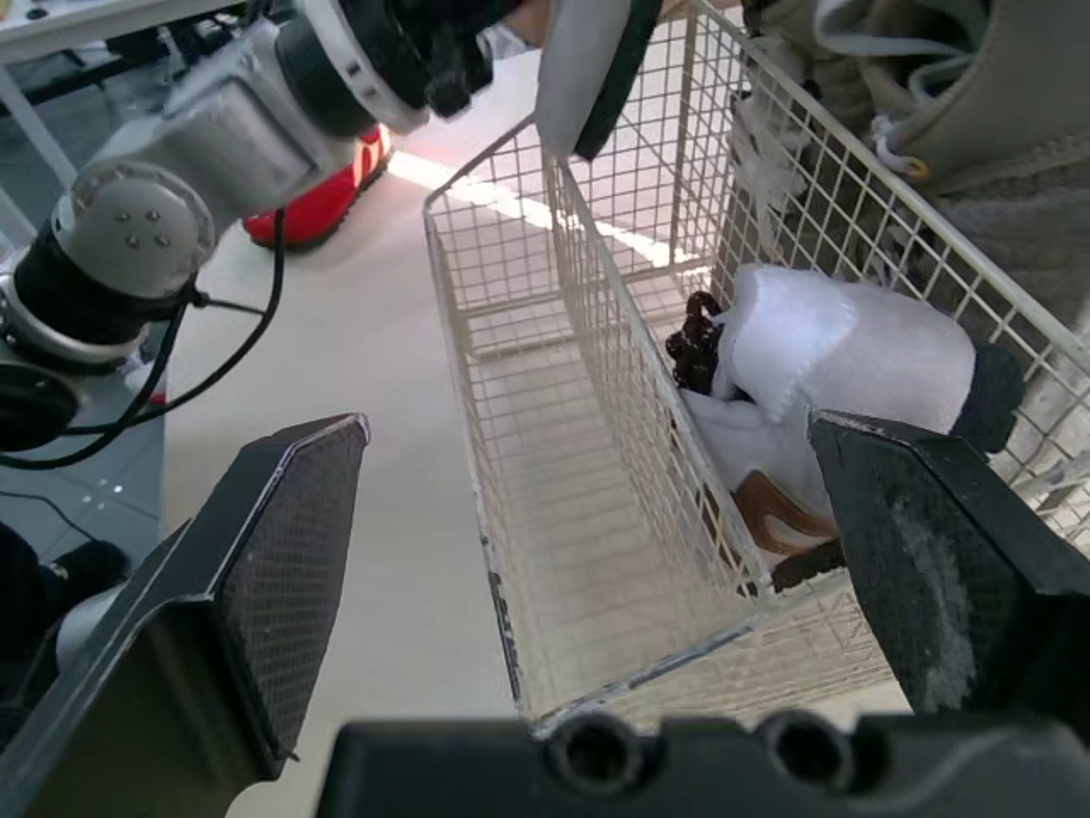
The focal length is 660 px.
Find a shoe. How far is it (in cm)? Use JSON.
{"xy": [811, 341], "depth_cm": 14.3}
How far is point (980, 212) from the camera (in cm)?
15.0
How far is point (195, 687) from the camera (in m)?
0.061
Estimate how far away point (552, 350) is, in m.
0.412
